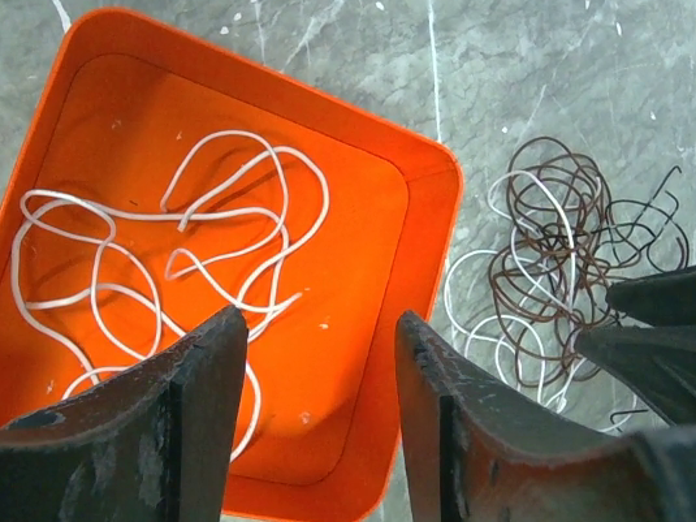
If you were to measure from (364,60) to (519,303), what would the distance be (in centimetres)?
17.7

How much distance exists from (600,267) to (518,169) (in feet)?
0.305

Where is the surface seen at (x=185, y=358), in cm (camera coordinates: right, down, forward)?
(-3.0, 1.8, 10.3)

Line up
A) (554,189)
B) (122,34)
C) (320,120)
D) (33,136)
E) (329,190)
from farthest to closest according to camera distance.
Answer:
(554,189)
(329,190)
(320,120)
(122,34)
(33,136)

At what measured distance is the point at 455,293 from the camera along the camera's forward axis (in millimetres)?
339

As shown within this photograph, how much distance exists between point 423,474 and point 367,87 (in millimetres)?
257

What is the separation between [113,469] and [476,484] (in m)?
0.041

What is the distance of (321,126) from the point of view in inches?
11.45

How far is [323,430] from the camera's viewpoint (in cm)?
30.4

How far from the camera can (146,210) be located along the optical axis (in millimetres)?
269

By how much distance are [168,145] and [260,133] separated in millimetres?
47

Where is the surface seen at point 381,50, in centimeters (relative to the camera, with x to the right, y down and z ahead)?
(1.9, -12.1, 32.1)

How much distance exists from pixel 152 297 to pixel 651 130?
359mm

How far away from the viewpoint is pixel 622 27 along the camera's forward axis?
15.52 inches

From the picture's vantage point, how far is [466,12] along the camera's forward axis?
344mm

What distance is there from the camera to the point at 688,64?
1.379ft

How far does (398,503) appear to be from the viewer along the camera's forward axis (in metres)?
0.323

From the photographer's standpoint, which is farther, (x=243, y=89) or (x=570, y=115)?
(x=570, y=115)

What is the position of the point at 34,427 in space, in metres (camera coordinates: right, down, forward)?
(-0.040, 0.021, 0.071)

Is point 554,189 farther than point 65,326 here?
Yes

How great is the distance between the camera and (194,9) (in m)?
0.280

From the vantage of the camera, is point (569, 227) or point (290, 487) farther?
point (569, 227)

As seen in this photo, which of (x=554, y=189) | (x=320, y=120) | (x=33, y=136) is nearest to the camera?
(x=33, y=136)
